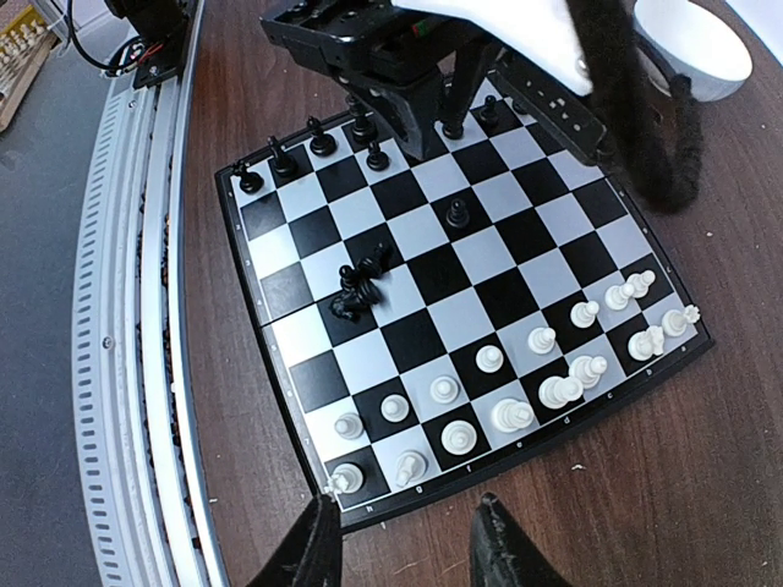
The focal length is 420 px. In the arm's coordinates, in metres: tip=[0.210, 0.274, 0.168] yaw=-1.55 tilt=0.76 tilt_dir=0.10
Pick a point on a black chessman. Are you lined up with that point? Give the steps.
Black chessman: pixel (284, 164)
Going straight down, the gripper lands at: (424, 468)
Gap right in the picture ≈ -0.096 m
Gap up in the picture ≈ 0.209 m
Picture right, in the arm's axes = (cos(yaw), sin(yaw)) = (cos(-1.55), sin(-1.55)) = (0.021, -1.000)
Picture up, in the arm's axes = (-sin(yaw), cos(yaw)) = (1.000, 0.021)
Move = gap right × picture right + gap up × picture up = -0.096 × (0.021, -1.000) + 0.209 × (1.000, 0.021) = (0.207, 0.100) m
New position = tip + move = (0.210, 0.274) + (0.207, 0.100) = (0.417, 0.374) m
Distance to move = √(0.207² + 0.100²) = 0.230 m
Lined up (within 0.02 m)? 0.230 ≥ 0.02, so no
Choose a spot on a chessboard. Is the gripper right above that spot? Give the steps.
Chessboard: pixel (393, 394)
Going straight down, the gripper lands at: (424, 468)
Gap right in the picture ≈ -0.017 m
Gap up in the picture ≈ 0.044 m
Picture right, in the arm's axes = (cos(yaw), sin(yaw)) = (cos(-1.55), sin(-1.55)) = (0.021, -1.000)
Picture up, in the arm's axes = (-sin(yaw), cos(yaw)) = (1.000, 0.021)
Move = gap right × picture right + gap up × picture up = -0.017 × (0.021, -1.000) + 0.044 × (1.000, 0.021) = (0.044, 0.018) m
New position = tip + move = (0.210, 0.274) + (0.044, 0.018) = (0.254, 0.292) m
Distance to move = √(0.044² + 0.018²) = 0.048 m
Lined up (within 0.02 m)? 0.048 ≥ 0.02, so no
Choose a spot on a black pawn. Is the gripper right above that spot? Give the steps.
Black pawn: pixel (322, 146)
Going straight down, the gripper lands at: (424, 468)
Gap right in the picture ≈ -0.066 m
Gap up in the picture ≈ 0.219 m
Picture right, in the arm's axes = (cos(yaw), sin(yaw)) = (cos(-1.55), sin(-1.55)) = (0.021, -1.000)
Picture up, in the arm's axes = (-sin(yaw), cos(yaw)) = (1.000, 0.021)
Move = gap right × picture right + gap up × picture up = -0.066 × (0.021, -1.000) + 0.219 × (1.000, 0.021) = (0.218, 0.071) m
New position = tip + move = (0.210, 0.274) + (0.218, 0.071) = (0.428, 0.345) m
Distance to move = √(0.218² + 0.071²) = 0.229 m
Lined up (within 0.02 m)? 0.229 ≥ 0.02, so no
